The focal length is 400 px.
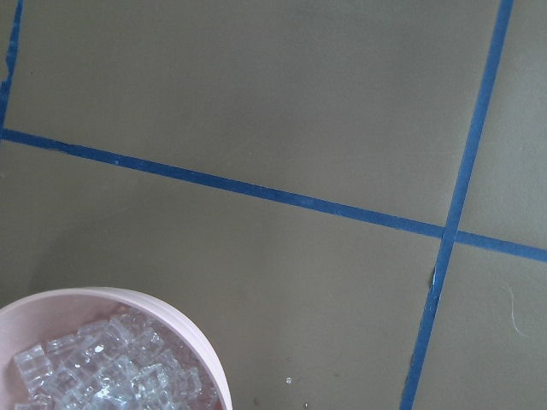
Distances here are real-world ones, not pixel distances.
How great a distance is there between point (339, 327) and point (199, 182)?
174 mm

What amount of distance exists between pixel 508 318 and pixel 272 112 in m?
0.263

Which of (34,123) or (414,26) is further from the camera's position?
(34,123)

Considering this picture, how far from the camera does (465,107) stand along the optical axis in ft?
1.070

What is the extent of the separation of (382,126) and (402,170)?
0.040 m

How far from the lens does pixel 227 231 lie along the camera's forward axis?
1.122 feet

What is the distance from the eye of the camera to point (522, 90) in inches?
12.73

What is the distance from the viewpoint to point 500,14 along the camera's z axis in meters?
0.322

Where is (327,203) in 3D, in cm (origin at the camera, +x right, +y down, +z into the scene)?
(4.5, 0.0, 33.6)

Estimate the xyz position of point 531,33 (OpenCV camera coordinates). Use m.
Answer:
(0.210, -0.139, 0.322)

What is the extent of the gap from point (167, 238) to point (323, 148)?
15.6 cm

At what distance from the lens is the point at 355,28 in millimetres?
330

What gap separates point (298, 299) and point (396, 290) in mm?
83

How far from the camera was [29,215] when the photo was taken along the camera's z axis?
353 millimetres

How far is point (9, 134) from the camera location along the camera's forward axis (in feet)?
1.153

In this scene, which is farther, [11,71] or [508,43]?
[11,71]

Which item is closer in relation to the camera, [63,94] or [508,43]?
[508,43]

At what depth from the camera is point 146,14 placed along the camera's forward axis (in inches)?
13.41

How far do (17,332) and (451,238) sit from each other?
0.346 meters

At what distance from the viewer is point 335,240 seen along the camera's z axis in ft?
1.103

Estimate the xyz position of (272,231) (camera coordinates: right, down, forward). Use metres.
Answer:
(-0.002, 0.024, 0.340)
